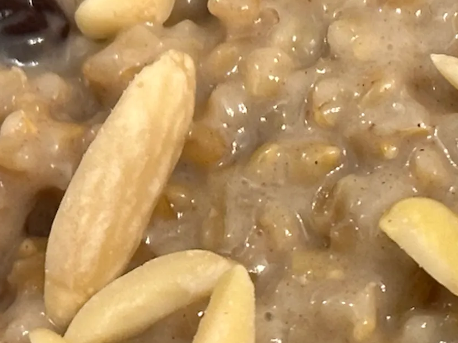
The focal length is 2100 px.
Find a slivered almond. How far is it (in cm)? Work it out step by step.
Pixel: (118, 186)
Edges: (52, 320), (181, 54)
Size in the image = sqrt((181 - 52)**2 + (320 - 54)**2) = 296 px
True size ~ 2.2 cm
Distance = focal length * true size / size in the image = 2100 * 2.2 / 296 = 15.6 cm
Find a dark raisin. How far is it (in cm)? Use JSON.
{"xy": [5, 22], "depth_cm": 16.5}
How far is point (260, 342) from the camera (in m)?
0.154
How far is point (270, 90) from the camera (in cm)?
16.0
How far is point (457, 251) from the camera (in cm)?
15.2
